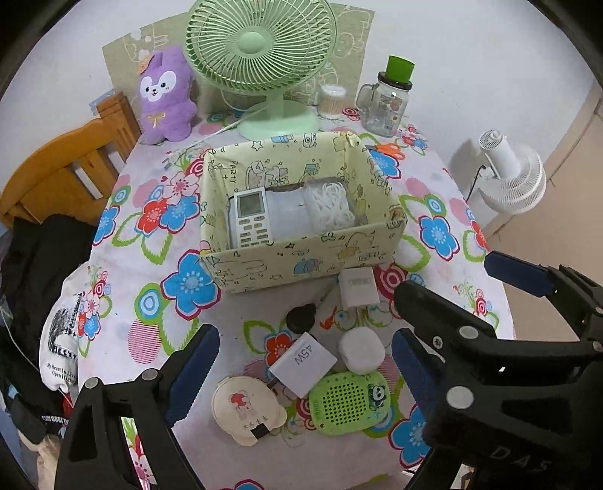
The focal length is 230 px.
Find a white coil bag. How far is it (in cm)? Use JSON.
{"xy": [330, 204], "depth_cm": 30.5}
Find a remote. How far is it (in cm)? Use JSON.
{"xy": [251, 217], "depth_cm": 28.3}
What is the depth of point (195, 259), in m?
0.285
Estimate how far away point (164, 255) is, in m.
0.284
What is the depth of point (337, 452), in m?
0.196
